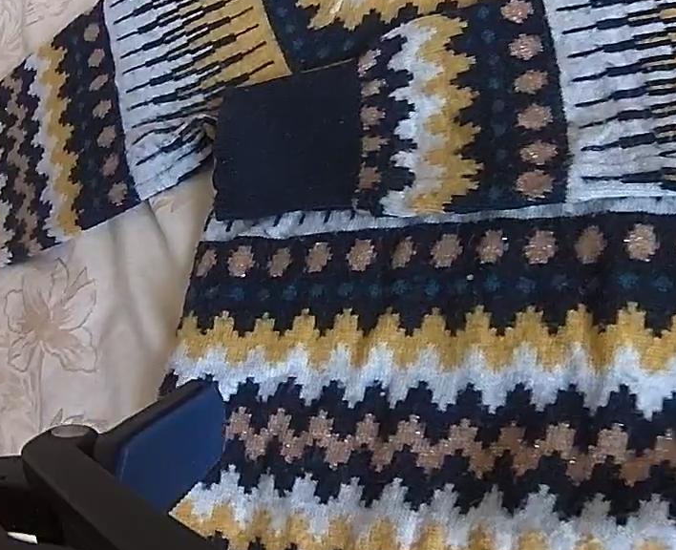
Estimate depth: point <146, 201>. [cm]
around 33.3 cm

How far would I have to move to get from point <77, 337> to point <573, 497> in a straight line? [cm]
around 23.5 cm

When you look at this picture and think about how far things are from the camera, which would you say is nearer, point <77, 337> or point <363, 185>?
point <363, 185>

